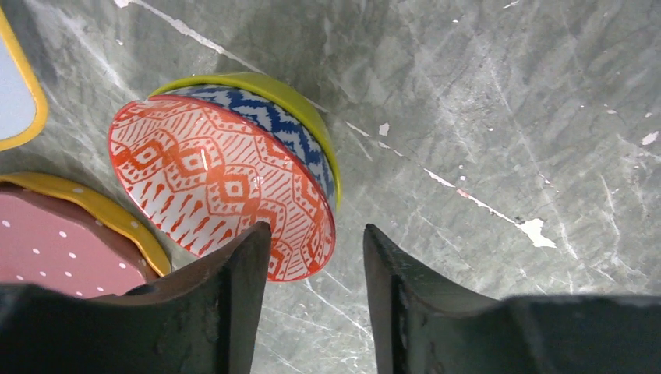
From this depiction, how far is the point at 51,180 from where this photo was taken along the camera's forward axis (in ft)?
0.850

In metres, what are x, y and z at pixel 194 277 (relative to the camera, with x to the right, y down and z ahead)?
(-0.034, 0.022, 0.084)

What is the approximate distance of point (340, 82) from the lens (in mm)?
189

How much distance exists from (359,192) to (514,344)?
0.200m

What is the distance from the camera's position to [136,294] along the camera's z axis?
0.073m

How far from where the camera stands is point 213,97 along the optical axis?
0.412ft

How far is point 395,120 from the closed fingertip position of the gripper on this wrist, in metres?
0.087

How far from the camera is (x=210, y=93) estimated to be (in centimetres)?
12.9

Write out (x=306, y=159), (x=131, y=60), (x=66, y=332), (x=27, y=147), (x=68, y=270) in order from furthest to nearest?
1. (x=68, y=270)
2. (x=27, y=147)
3. (x=131, y=60)
4. (x=306, y=159)
5. (x=66, y=332)

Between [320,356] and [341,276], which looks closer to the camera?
[341,276]

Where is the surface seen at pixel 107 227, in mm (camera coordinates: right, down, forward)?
(-173, 30, 260)

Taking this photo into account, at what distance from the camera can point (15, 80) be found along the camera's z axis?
0.187m

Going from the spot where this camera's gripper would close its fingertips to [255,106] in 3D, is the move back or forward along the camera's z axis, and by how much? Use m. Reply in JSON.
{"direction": "back", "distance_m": 0.019}

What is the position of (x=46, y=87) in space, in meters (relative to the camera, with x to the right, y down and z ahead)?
(-0.188, -0.067, 0.221)

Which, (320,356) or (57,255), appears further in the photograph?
(320,356)

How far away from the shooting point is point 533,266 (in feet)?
0.821

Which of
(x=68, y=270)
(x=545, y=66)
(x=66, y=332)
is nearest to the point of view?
(x=66, y=332)

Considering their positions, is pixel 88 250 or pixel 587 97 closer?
pixel 587 97

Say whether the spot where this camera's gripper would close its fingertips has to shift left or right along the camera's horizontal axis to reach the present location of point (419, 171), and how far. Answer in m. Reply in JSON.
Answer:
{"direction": "right", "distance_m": 0.064}

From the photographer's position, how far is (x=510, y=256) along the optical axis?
248 millimetres

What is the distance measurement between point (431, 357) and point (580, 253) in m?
0.241

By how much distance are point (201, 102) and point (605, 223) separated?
0.826 feet

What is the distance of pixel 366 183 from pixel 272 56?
99mm

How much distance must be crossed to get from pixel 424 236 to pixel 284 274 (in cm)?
11.7

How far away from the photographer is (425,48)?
17.1 cm

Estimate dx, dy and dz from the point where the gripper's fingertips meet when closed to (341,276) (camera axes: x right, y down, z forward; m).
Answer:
(0.016, 0.058, 0.143)

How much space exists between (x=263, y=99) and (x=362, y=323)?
0.267 m
